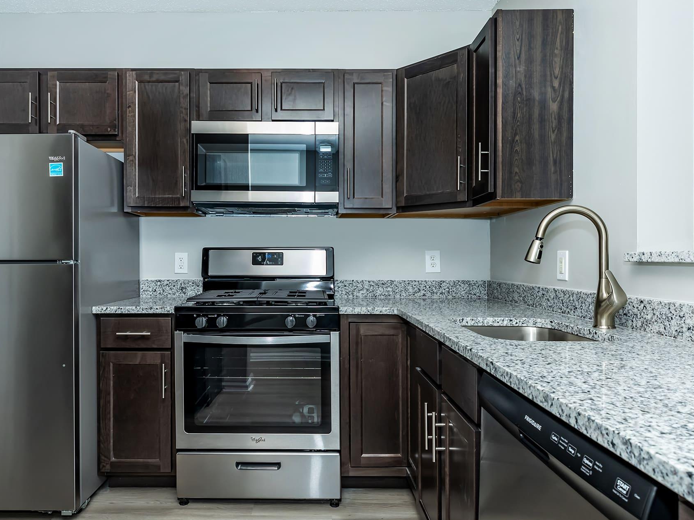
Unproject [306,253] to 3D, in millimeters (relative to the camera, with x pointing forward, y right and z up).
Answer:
(2795, -240, 32)

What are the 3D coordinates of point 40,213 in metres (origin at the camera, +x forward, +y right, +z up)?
(1.94, -1.30, 0.20)

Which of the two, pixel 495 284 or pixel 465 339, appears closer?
pixel 465 339

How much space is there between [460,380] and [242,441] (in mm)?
1206

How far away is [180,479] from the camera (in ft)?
7.03

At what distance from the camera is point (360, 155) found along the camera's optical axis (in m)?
2.58

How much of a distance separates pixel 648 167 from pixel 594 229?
12.3 inches

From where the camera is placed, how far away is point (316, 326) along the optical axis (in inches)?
89.0

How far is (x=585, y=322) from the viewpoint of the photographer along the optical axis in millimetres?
1802

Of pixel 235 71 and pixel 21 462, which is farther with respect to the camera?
pixel 235 71

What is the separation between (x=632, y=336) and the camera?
5.07 ft

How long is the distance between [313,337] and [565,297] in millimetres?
1063

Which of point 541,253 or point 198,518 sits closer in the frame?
point 541,253

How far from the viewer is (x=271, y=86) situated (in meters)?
2.52

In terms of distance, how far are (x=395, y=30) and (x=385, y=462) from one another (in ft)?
7.80

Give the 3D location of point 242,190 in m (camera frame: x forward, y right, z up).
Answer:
(2.41, -0.53, 0.35)

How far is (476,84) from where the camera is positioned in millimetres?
2216

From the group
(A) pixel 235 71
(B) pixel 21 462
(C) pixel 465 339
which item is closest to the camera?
(C) pixel 465 339

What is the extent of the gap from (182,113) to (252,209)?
23.7 inches

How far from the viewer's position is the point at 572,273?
2064mm

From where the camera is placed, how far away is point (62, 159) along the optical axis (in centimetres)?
195

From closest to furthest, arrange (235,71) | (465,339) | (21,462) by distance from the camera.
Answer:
(465,339) < (21,462) < (235,71)

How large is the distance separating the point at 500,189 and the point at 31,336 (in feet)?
6.71
